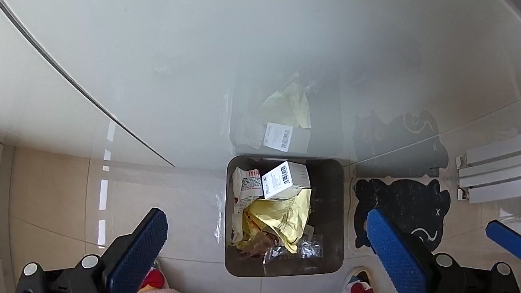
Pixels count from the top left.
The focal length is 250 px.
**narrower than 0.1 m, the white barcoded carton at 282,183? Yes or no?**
yes

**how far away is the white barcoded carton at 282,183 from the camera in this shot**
402 mm

